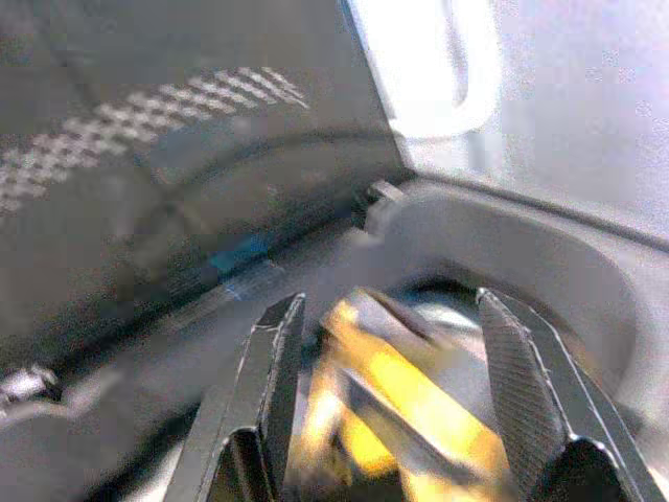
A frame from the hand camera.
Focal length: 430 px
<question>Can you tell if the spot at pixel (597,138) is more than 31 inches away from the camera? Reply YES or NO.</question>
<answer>NO.</answer>
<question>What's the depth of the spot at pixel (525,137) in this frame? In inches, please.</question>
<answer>28 inches.</answer>
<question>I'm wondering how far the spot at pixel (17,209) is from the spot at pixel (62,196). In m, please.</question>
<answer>0.03 metres.</answer>
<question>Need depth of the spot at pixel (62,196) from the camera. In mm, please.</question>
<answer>319 millimetres.</answer>
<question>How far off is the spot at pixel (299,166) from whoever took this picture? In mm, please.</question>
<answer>395 millimetres.</answer>
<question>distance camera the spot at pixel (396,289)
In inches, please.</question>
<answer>17 inches.</answer>
